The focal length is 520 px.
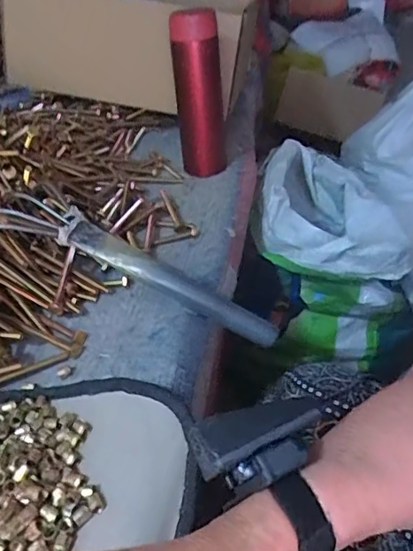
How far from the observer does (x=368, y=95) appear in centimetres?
149.2

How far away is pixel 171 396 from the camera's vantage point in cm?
41.3

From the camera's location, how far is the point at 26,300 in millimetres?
499

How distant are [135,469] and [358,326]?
54.9 cm

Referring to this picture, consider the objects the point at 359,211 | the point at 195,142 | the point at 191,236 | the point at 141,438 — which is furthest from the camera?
the point at 359,211

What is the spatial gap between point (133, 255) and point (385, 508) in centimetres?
29.9

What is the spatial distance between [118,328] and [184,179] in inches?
12.71

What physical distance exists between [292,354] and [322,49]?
1.867 metres

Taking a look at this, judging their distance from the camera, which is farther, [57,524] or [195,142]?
[195,142]

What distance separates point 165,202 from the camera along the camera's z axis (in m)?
0.657

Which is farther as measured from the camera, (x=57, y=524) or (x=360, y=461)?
(x=57, y=524)

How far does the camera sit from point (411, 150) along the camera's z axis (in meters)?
1.004

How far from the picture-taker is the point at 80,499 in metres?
0.351

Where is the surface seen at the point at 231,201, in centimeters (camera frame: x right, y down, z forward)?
(3.2, -9.8, 68.8)

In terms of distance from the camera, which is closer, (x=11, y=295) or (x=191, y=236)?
(x=11, y=295)

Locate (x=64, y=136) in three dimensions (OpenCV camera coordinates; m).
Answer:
(-0.215, -0.210, 0.787)

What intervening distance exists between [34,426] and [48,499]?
2.71 inches

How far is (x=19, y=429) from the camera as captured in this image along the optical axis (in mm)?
400

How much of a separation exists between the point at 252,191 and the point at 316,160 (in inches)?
9.02

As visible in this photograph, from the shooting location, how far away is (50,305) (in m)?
0.501

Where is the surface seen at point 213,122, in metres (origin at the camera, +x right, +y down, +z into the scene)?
(0.009, -0.208, 0.711)

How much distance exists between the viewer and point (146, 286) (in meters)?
0.508

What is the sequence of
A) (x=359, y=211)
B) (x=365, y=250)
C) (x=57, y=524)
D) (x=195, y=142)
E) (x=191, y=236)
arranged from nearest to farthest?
(x=57, y=524), (x=191, y=236), (x=365, y=250), (x=195, y=142), (x=359, y=211)
